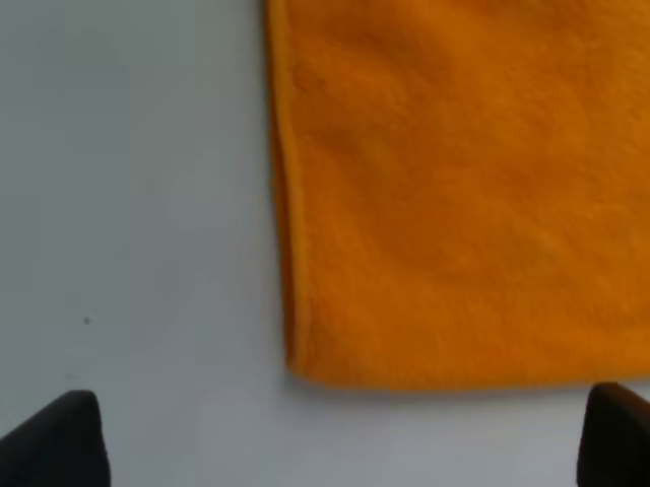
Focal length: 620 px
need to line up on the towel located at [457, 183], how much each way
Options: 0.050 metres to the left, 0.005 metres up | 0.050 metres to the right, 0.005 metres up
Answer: 0.050 metres to the right, 0.005 metres up
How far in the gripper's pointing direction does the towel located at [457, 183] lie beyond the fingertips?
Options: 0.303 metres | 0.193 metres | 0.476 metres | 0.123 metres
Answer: 0.123 metres
